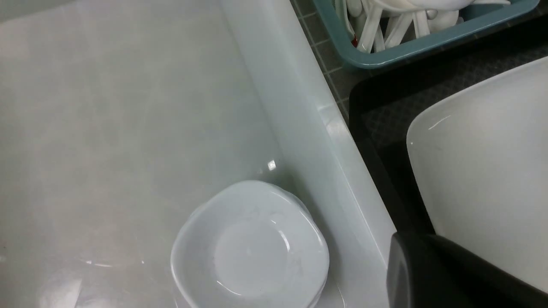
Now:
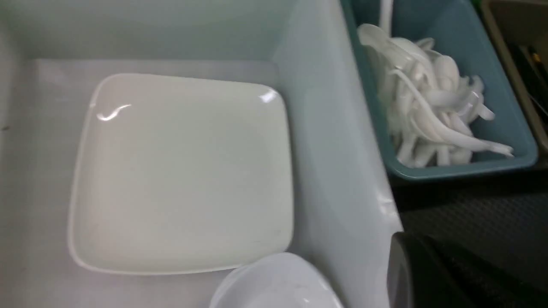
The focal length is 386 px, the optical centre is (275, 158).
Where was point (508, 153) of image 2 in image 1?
[502, 1]
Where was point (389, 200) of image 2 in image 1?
[328, 105]
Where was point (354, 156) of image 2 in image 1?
[285, 60]
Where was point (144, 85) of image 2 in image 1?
[67, 35]
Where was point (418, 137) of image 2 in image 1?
[384, 11]
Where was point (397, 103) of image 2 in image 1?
out of view
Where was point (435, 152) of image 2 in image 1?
[411, 22]
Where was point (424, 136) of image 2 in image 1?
[390, 7]
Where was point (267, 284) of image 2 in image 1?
[232, 218]
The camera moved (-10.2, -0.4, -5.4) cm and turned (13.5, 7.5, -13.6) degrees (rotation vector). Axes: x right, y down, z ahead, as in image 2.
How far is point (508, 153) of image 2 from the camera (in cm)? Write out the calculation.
Same point in image 1: (502, 1)
Lens distortion: small
Without the rotation = (502, 1) rotated by (-13.5, -7.5, 13.6) degrees = (447, 150)
Disparity in x = 447 - 508 = -61 px
Pixels from centre = 447 - 275 = 172 px
Depth = (focal length * move right - pixels from centre * move ahead) / disparity = (386 * (-10.2) - 172 * (-5.4)) / (-61) = (-3937.2 - (-928.8)) / (-61) = -3008.4 / (-61) = 49.3 cm
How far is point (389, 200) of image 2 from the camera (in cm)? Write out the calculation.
Same point in image 1: (328, 105)
Lens distortion: small
Without the rotation = (328, 105) rotated by (-13.5, -7.5, 13.6) degrees = (277, 204)
Disparity in x = 277 - 389 = -112 px
Pixels from centre = 277 - 275 = 2 px
Depth = (focal length * move right - pixels from centre * move ahead) / disparity = (386 * (-10.2) - 2 * (-5.4)) / (-112) = (-3937.2 - (-10.8)) / (-112) = -3926.4 / (-112) = 35.1 cm
